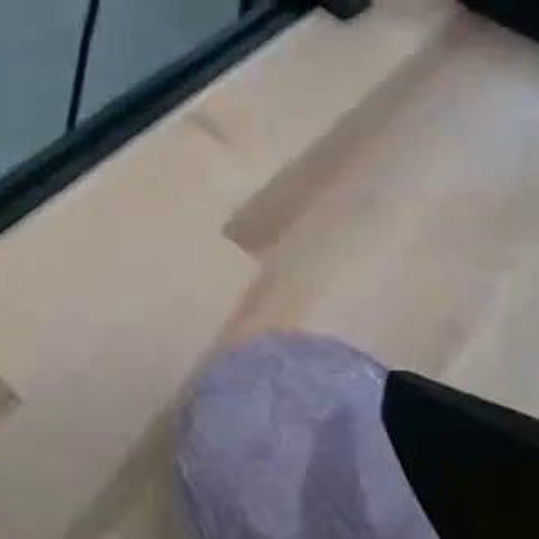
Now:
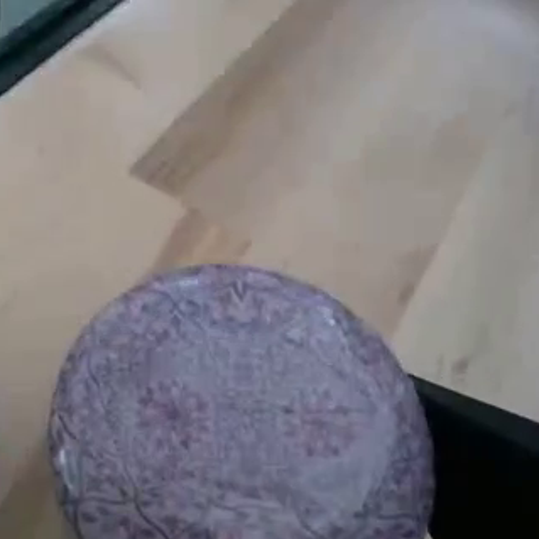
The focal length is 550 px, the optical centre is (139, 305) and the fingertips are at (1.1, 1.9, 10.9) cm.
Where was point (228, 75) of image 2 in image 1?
[311, 150]
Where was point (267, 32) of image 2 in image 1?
[349, 113]
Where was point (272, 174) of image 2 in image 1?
[339, 245]
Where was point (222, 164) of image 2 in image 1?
[297, 231]
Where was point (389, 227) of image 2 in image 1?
[434, 302]
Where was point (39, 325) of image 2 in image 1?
[143, 352]
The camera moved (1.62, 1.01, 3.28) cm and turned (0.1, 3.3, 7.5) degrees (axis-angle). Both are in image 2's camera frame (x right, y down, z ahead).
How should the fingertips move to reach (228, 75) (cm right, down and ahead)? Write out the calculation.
Same point in image 1: (311, 150)
Lens distortion: small
With the camera's turn undone = (311, 150) rotated by (-0.1, -3.3, -7.5) degrees = (256, 135)
Shift in y = 135 - 75 = 60 px
Pixels from centre = 135 - 305 = -170 px
Depth = (focal length × move down - pixels from centre × move ahead) / shift = (550 × 1.01 - (-170) × 3.28) / 60 = (555.5 - (-557.6)) / 60 = 1113.1 / 60 = 18.6 cm
Right of the camera = (x - centre x) × depth / focal length = (228 - 139) × 18.6 / 550 = 3.0 cm
Down from the camera = (y - centre y) × depth / focal length = (75 - 305) × 18.6 / 550 = -7.8 cm
From the fingertips = (right, down, depth) - fingertips = (3.0, -7.8, 18.6) - (1.1, 1.9, 10.9) = (1.9, -9.7, 7.7) cm
Between the fingers? no
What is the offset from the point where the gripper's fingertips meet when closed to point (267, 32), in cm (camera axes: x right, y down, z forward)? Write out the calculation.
Same point in image 1: (349, 113)
Lens distortion: small
With the camera's turn undone = (349, 113) rotated by (-0.1, -3.3, -7.5) degrees = (287, 94)
Shift in y = 94 - 32 = 62 px
Pixels from centre = 94 - 305 = -211 px
Depth = (focal length × move down - pixels from centre × move ahead) / shift = (550 × 1.01 - (-211) × 3.28) / 62 = (555.5 - (-692.08)) / 62 = 1247.58 / 62 = 20.1 cm
Right of the camera = (x - centre x) × depth / focal length = (267 - 139) × 20.1 / 550 = 4.7 cm
Down from the camera = (y - centre y) × depth / focal length = (32 - 305) × 20.1 / 550 = -10.0 cm
From the fingertips = (right, down, depth) - fingertips = (4.7, -10.0, 20.1) - (1.1, 1.9, 10.9) = (3.6, -11.9, 9.2) cm
Between the fingers? no
